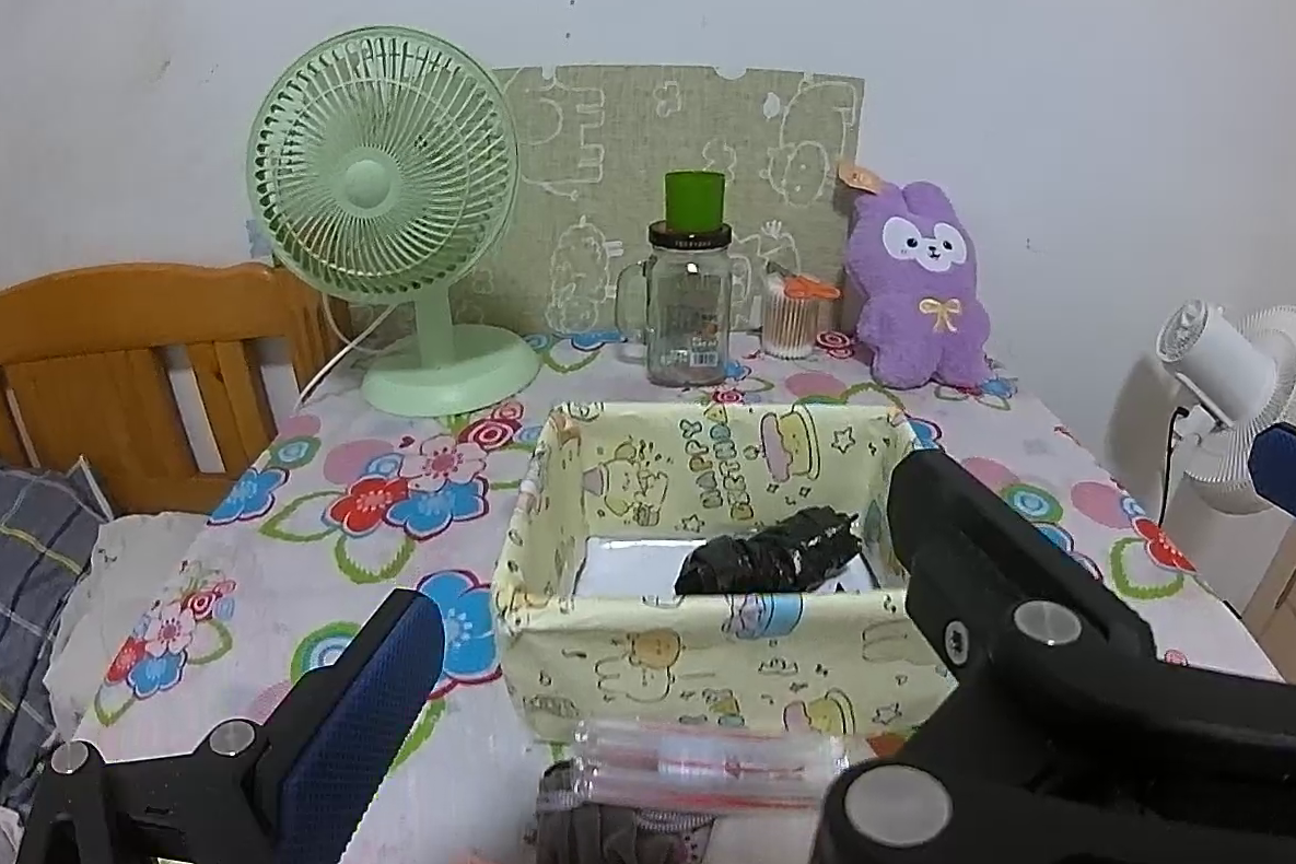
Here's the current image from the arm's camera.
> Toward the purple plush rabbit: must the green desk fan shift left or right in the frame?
Right
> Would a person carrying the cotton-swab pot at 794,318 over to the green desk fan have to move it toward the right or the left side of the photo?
Left
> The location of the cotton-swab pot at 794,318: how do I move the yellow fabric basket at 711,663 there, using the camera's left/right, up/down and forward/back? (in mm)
77 millimetres to the right; 182 millimetres up; 408 millimetres forward
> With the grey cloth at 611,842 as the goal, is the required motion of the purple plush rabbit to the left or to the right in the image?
Left
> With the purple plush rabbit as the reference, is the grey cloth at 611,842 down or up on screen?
Down
